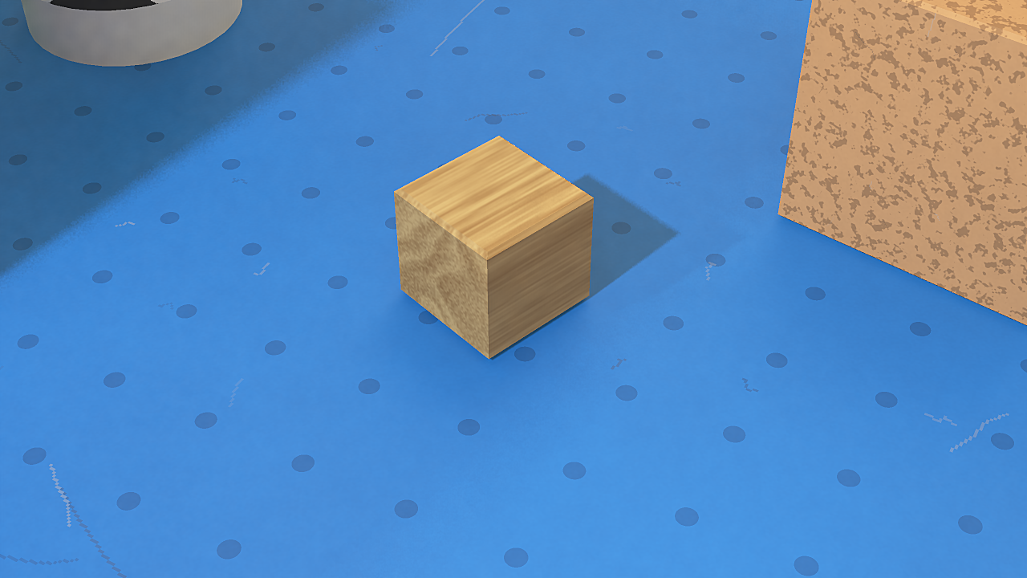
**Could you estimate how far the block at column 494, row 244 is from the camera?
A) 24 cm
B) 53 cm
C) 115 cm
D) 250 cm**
A

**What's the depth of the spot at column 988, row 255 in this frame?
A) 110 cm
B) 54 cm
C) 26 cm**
C

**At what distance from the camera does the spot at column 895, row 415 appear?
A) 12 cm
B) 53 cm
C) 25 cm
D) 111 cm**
C

